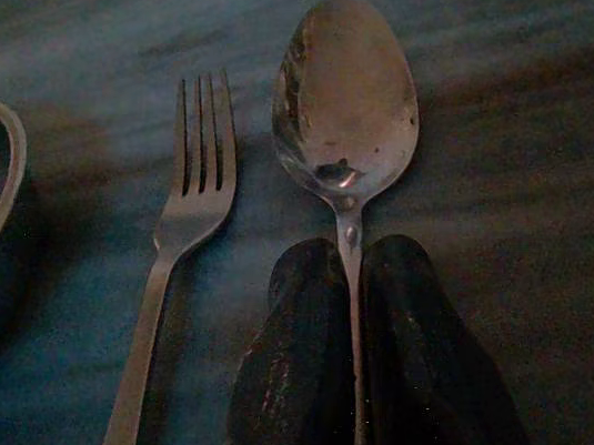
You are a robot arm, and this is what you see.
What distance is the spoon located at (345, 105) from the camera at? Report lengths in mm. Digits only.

124

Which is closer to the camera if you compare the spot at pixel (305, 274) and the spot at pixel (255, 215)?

spot at pixel (305, 274)

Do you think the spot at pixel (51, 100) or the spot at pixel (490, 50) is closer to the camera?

spot at pixel (490, 50)

